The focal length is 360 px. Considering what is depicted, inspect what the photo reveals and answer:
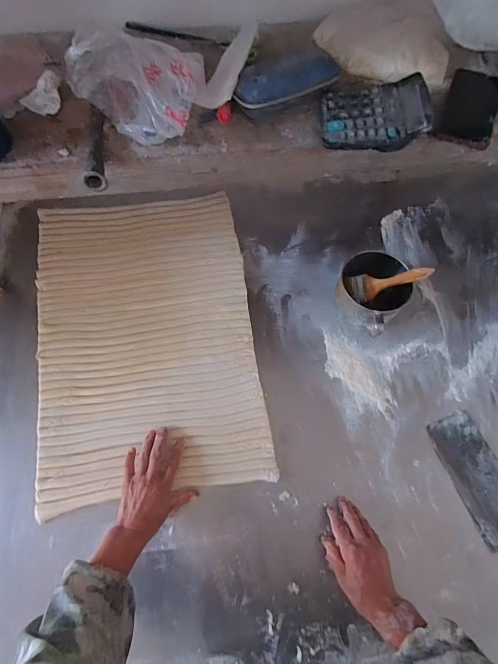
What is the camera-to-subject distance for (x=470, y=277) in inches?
32.77

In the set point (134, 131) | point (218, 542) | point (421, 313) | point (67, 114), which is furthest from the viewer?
point (421, 313)

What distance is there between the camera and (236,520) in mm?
639

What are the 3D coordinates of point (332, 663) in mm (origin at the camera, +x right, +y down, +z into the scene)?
(133, 527, 568)

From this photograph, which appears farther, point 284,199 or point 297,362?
point 284,199

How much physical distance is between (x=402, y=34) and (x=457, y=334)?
56.2 centimetres

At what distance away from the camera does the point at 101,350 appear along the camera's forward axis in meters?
0.74

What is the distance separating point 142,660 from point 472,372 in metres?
0.79

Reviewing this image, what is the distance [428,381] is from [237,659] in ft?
1.95

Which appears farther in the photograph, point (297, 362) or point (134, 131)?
point (297, 362)

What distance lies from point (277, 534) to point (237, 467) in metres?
0.13

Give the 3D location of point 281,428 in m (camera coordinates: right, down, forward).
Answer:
(0.064, 0.191, 0.705)

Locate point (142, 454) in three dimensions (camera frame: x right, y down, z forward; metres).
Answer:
(-0.189, 0.218, 0.636)

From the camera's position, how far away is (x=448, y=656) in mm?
429

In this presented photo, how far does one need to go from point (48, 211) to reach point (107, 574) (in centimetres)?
83.4

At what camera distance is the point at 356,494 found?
2.163 ft

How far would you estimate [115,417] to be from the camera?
0.70m

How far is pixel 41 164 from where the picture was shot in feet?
1.73

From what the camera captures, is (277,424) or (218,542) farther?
(277,424)

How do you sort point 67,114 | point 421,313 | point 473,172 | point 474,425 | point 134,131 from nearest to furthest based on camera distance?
point 134,131 → point 67,114 → point 474,425 → point 421,313 → point 473,172

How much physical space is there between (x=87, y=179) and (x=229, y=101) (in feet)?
0.78

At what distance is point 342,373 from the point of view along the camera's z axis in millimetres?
742

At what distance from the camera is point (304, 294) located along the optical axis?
32.18 inches
